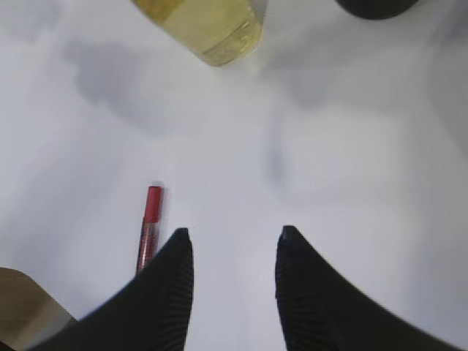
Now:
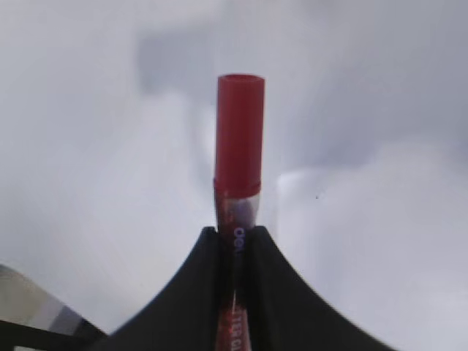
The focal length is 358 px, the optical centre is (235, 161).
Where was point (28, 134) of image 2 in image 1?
[57, 194]
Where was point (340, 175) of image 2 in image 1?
[205, 217]
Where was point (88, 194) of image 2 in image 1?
[82, 227]
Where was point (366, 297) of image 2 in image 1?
[221, 287]
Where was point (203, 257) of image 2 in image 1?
on the gripper
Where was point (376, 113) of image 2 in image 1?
[218, 188]
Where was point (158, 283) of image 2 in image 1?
[113, 283]
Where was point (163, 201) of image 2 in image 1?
[121, 231]
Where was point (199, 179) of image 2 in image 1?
[140, 219]
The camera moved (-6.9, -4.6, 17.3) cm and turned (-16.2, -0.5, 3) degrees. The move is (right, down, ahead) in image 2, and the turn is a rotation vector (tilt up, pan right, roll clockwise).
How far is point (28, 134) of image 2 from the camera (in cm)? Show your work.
Same point in image 1: (57, 194)
Lens distortion: small
Corrected for the turn = (57, 194) rotated by (16.2, 0.5, -3) degrees = (58, 101)
Disparity in y = 101 - 134 = -33 px
Pixels from centre = 101 - 161 = -60 px
Depth = (focal length * move down - pixels from centre * move ahead) / disparity = (358 * (-4.6) - (-60) * 17.3) / (-33) = (-1646.8 - (-1038)) / (-33) = -608.8 / (-33) = 18.4 cm
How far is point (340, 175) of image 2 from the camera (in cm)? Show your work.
Same point in image 1: (205, 217)
Lens distortion: small
Corrected for the turn = (205, 217) rotated by (16.2, 0.5, -3) degrees = (209, 117)
Disparity in x = 209 - 340 = -131 px
Pixels from centre = 209 - 235 = -26 px
Depth = (focal length * move right - pixels from centre * move ahead) / disparity = (358 * (-6.9) - (-26) * 17.3) / (-131) = (-2470.2 - (-449.8)) / (-131) = -2020.4 / (-131) = 15.4 cm
